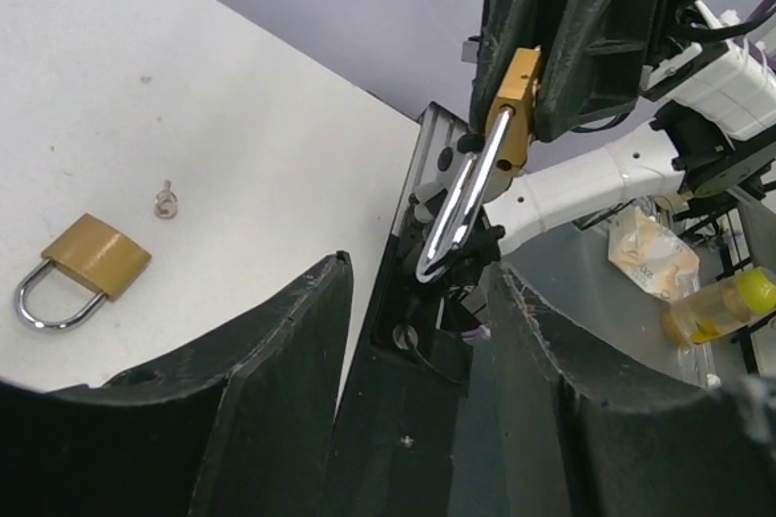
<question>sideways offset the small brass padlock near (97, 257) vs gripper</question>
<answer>11.0 inches to the left, approximately.</answer>
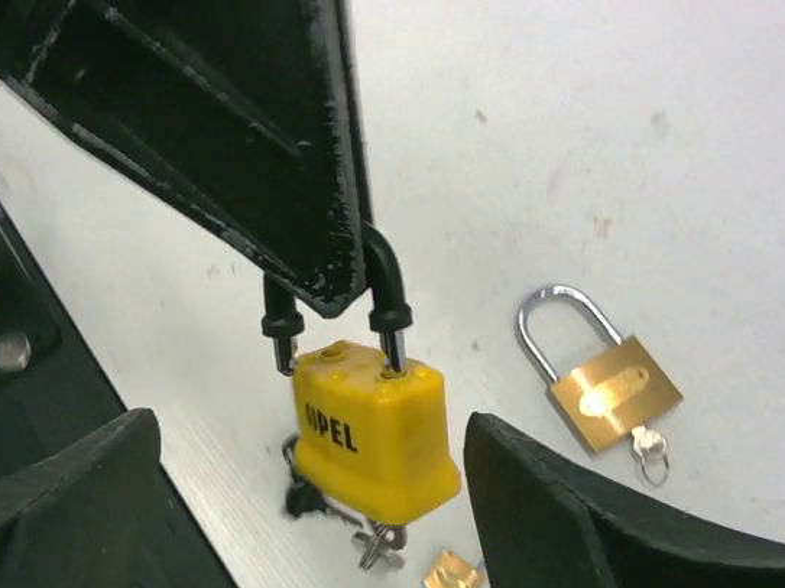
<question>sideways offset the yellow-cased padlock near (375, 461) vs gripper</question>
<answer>0.6 inches to the right, approximately.</answer>
